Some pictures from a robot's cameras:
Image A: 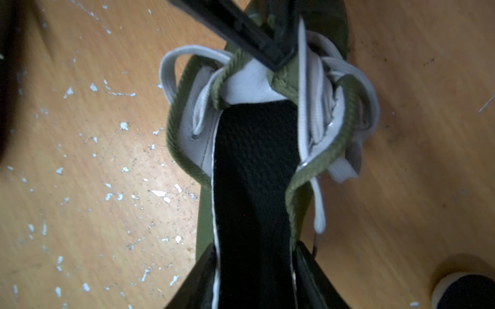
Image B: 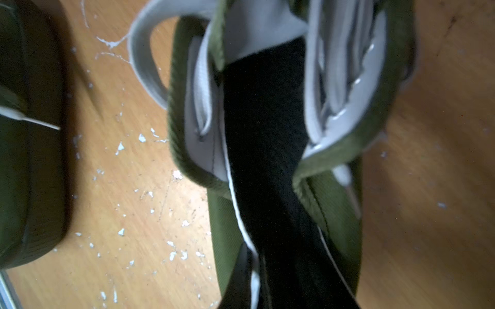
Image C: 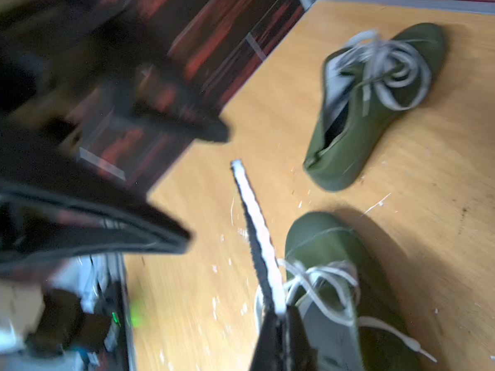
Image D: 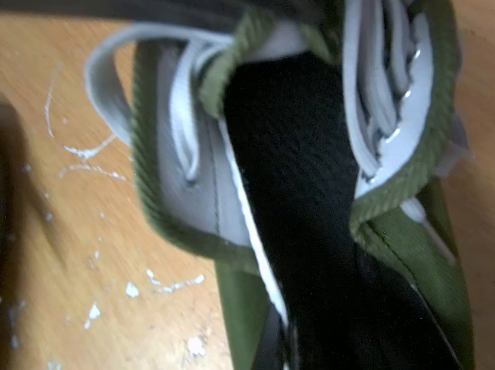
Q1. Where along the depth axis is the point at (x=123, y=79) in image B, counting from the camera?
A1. As far as I can tell, the point at (x=123, y=79) in image B is 17.3 cm from the camera.

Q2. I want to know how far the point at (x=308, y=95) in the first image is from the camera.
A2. The camera is separated from the point at (x=308, y=95) in the first image by 7.9 cm.

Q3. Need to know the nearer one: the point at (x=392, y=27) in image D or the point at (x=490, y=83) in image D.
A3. Between the point at (x=490, y=83) in image D and the point at (x=392, y=27) in image D, the nearer to the camera turns out to be the point at (x=392, y=27) in image D.

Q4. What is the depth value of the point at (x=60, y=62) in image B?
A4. The range from the camera to the point at (x=60, y=62) in image B is 19.1 cm.

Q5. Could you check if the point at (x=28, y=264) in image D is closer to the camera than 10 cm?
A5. No

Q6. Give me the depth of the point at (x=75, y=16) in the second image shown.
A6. In camera coordinates, the point at (x=75, y=16) in the second image shown has a depth of 18.9 cm.

